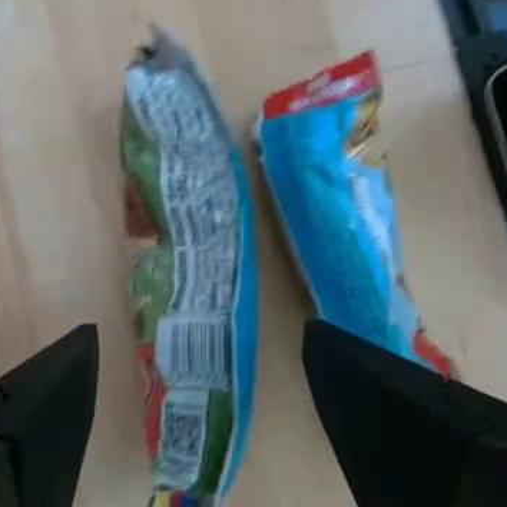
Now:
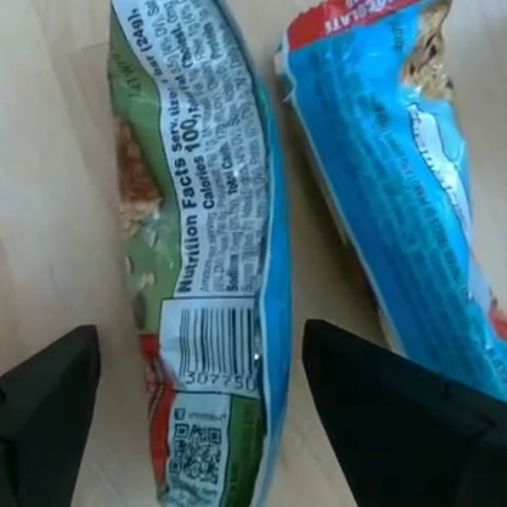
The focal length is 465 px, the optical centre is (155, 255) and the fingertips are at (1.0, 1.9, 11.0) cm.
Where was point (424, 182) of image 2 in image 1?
[358, 232]
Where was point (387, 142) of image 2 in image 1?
[331, 199]
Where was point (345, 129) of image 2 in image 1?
[301, 187]
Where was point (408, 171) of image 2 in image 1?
[346, 222]
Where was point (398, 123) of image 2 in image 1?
[340, 185]
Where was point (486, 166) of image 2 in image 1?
[423, 220]
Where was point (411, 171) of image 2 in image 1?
[349, 222]
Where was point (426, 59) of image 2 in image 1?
[363, 137]
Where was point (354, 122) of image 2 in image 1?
[307, 183]
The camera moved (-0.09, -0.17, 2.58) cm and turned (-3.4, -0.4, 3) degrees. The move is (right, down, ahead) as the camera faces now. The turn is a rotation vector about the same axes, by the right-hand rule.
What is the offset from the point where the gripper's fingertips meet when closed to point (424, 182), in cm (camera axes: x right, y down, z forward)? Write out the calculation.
Same point in image 1: (358, 232)
Lens distortion: small
With the camera's turn undone = (358, 232) rotated by (3.4, 0.4, -3) degrees = (361, 193)
Parallax in x = 361 - 424 = -63 px
Pixels from centre = 361 - 155 = 206 px
Depth = (focal length * move right - pixels from centre * move ahead) / parallax = (465 * (-0.09) - 206 * 2.58) / (-63) = (-41.85 - 531.48) / (-63) = -573.33 / (-63) = 9.1 cm
Right of the camera = (x - centre x) * depth / focal length = (424 - 155) * 9.1 / 465 = 5.3 cm
Down from the camera = (y - centre y) * depth / focal length = (182 - 255) * 9.1 / 465 = -1.4 cm
Offset = (right, down, depth) - fingertips = (5.3, -1.4, 9.1) - (1.0, 1.9, 11.0) = (4.3, -3.3, -1.9) cm
Would the fingertips close on that exact spot? no
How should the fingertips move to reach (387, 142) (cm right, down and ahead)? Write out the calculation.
Same point in image 1: (331, 199)
Lens distortion: small
With the camera's turn undone = (331, 199) rotated by (3.4, 0.4, -3) degrees = (332, 161)
Parallax in x = 332 - 387 = -55 px
Pixels from centre = 332 - 155 = 177 px
Depth = (focal length * move right - pixels from centre * move ahead) / parallax = (465 * (-0.09) - 177 * 2.58) / (-55) = (-41.85 - 456.66) / (-55) = -498.51 / (-55) = 9.1 cm
Right of the camera = (x - centre x) * depth / focal length = (387 - 155) * 9.1 / 465 = 4.5 cm
Down from the camera = (y - centre y) * depth / focal length = (142 - 255) * 9.1 / 465 = -2.2 cm
Offset = (right, down, depth) - fingertips = (4.5, -2.2, 9.1) - (1.0, 1.9, 11.0) = (3.5, -4.1, -1.9) cm
Would the fingertips close on that exact spot? no
